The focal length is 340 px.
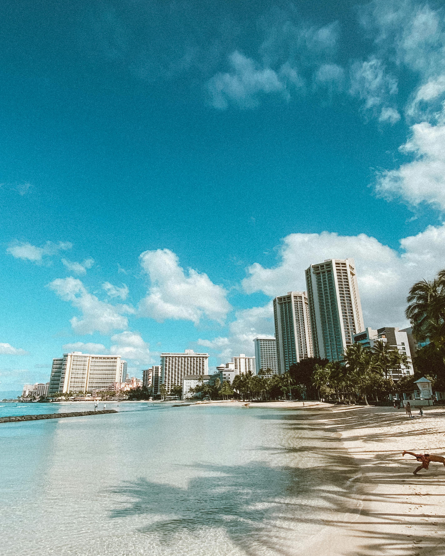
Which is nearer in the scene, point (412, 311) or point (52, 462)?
point (52, 462)

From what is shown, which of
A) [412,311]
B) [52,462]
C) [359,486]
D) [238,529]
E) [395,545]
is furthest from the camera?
[412,311]

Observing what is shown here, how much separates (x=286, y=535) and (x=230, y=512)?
2.57 metres

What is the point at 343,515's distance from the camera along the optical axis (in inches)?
364

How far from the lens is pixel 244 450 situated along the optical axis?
21900 mm

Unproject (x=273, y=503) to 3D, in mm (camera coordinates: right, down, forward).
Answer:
(1665, 7353, 10940)

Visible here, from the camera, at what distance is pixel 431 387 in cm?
4721

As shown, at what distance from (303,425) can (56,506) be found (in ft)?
98.7

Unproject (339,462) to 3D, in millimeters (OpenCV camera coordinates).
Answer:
(5725, 9086, 16458)

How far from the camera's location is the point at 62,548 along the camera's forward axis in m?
8.50

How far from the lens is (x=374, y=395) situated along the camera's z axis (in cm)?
6586

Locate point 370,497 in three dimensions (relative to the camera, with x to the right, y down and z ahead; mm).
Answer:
(4617, 6879, 10494)

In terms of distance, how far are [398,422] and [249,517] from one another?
2236cm

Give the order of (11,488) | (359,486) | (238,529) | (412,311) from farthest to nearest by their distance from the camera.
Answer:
(412,311) > (11,488) > (359,486) > (238,529)

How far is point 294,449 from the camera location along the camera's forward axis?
21324mm

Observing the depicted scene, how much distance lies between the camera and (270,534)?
28.1ft

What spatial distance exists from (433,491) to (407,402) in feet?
83.8

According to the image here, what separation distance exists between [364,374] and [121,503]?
5857 centimetres

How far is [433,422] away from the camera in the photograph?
24.3 meters

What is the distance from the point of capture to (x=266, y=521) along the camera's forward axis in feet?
31.1

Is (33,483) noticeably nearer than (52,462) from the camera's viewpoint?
Yes

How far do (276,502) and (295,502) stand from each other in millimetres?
626

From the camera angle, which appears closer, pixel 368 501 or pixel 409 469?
pixel 368 501
